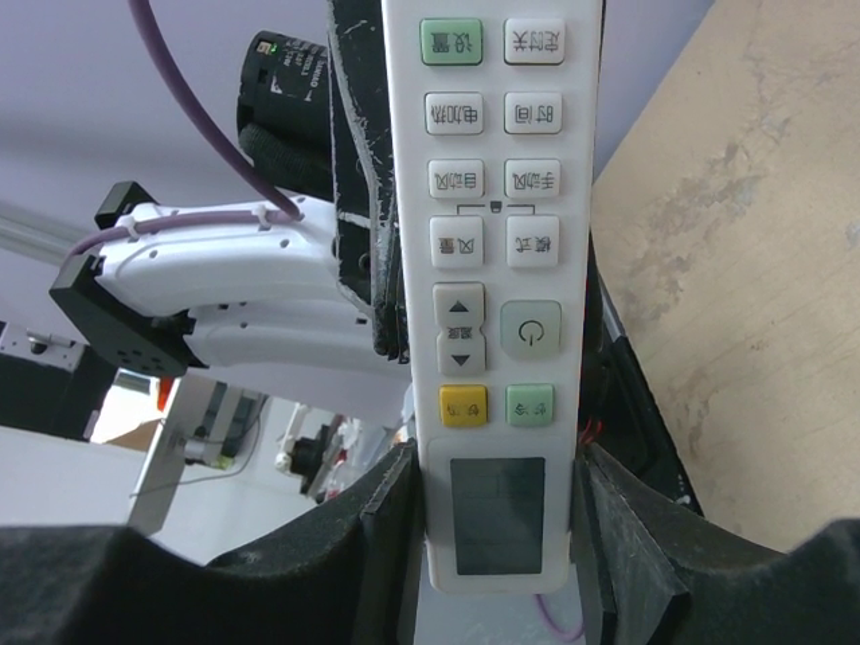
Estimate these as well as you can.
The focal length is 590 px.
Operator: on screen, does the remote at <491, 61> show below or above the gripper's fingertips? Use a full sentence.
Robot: In the picture, the remote at <491, 61> is above the gripper's fingertips.
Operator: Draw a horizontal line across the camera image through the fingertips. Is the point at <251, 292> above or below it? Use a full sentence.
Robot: The point at <251, 292> appears above the fingertips in the camera image.
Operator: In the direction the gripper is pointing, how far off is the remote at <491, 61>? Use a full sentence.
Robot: Ignoring sideways offset, the remote at <491, 61> is ahead of the fingertips along the gripper's axis by 0.016 m.
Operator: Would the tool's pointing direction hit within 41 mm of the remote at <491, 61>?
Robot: No.
